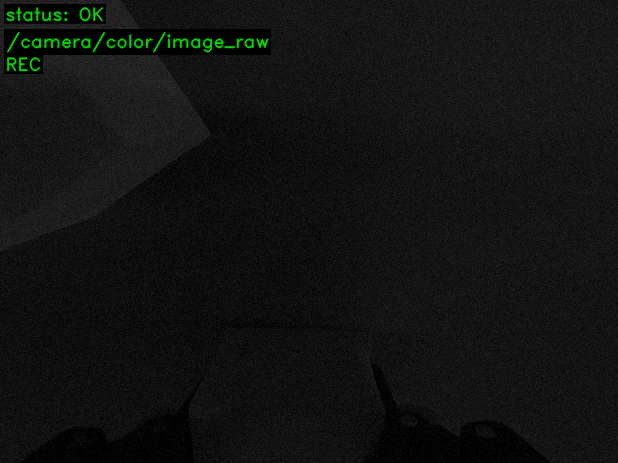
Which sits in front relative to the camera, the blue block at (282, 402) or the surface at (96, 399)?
blue block at (282, 402)
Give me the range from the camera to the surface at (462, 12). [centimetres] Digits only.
13.4
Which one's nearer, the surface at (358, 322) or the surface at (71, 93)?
surface at (71, 93)
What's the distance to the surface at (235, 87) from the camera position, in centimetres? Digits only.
14.7
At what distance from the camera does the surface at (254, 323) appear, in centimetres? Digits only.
17.1
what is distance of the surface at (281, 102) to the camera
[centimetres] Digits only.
14.7
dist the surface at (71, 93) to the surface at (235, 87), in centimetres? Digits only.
6.4
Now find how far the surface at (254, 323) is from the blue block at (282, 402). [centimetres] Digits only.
5.6
